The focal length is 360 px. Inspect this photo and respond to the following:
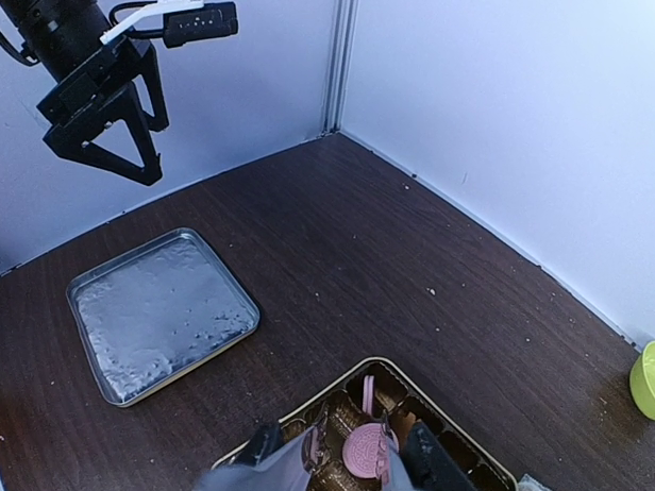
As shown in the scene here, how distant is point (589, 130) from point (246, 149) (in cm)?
55.8

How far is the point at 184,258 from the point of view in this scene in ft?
1.388

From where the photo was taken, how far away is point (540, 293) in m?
0.443

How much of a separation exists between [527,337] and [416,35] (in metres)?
0.479

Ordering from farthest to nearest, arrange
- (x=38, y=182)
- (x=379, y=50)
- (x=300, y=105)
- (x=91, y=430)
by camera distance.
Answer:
1. (x=300, y=105)
2. (x=379, y=50)
3. (x=38, y=182)
4. (x=91, y=430)

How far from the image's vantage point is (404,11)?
19.44 inches

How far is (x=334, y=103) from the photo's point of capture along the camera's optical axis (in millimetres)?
693

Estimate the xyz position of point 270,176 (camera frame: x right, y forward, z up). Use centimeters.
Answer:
(-9.0, 56.1, 10.8)

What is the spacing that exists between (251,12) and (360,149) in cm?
31.4

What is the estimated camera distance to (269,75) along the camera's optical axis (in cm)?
56.7

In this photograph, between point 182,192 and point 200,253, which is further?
point 182,192

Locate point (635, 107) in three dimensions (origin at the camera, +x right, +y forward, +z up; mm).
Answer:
(376, 306, 170)

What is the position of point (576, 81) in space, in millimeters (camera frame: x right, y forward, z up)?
(319, 353, 212)

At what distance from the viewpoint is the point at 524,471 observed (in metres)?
0.272

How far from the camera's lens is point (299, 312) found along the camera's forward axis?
0.390m

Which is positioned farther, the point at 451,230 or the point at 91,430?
the point at 451,230

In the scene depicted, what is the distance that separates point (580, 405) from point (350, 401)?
28.6 centimetres

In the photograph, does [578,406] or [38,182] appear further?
[38,182]

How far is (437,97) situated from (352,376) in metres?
0.452

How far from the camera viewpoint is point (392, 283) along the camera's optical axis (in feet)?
1.423

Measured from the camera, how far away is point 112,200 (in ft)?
1.645

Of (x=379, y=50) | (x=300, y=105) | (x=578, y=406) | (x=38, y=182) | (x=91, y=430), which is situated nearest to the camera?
(x=91, y=430)
